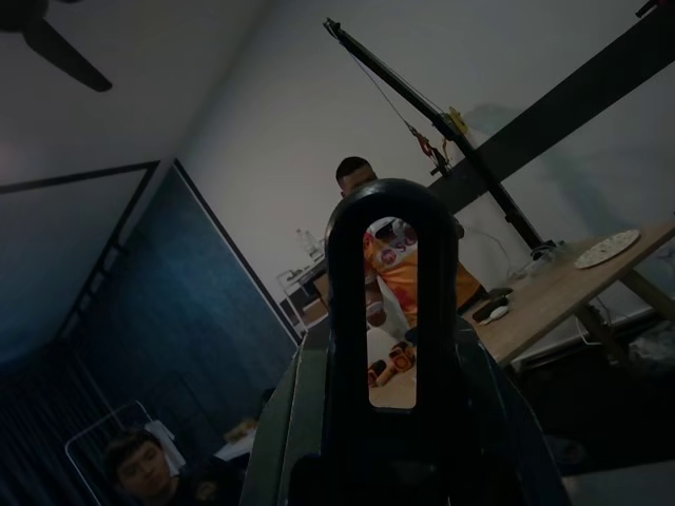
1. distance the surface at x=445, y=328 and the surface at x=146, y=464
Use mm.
Roughly 1491 mm.
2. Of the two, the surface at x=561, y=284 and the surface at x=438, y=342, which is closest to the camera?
The surface at x=438, y=342.
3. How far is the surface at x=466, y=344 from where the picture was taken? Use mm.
Roughly 85 mm.
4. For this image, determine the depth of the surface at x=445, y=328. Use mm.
Roughly 80 mm.
